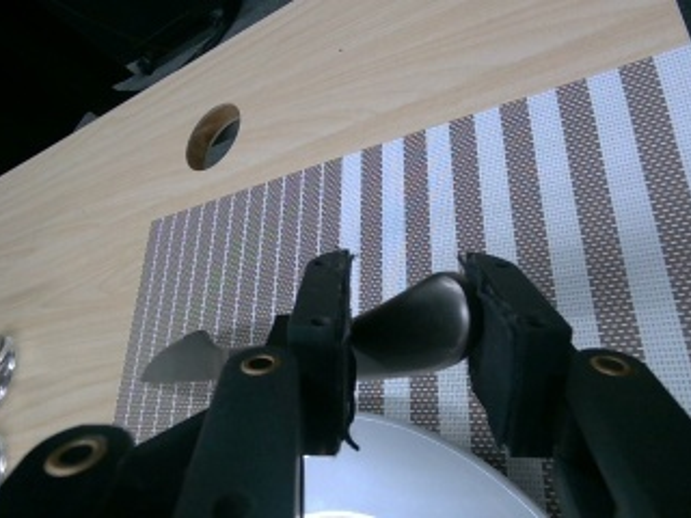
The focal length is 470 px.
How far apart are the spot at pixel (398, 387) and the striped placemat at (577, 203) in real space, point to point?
Roughly 95 mm in a straight line.

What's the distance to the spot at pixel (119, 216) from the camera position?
That's 344 mm.

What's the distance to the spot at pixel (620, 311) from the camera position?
I'd say 146 mm.

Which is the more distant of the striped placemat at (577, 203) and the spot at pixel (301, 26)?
The farther one is the spot at pixel (301, 26).

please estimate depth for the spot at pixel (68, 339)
The spot at pixel (68, 339) sits about 327 mm away.

